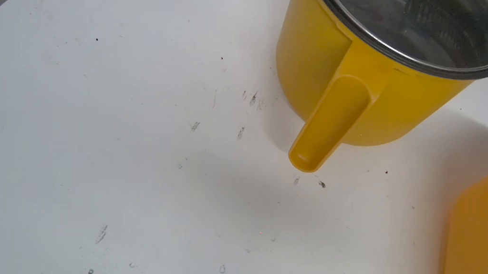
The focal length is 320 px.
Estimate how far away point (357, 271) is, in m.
0.259
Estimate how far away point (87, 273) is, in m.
0.218
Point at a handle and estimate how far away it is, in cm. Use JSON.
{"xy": [363, 73], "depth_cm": 18.7}
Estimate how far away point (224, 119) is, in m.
0.287
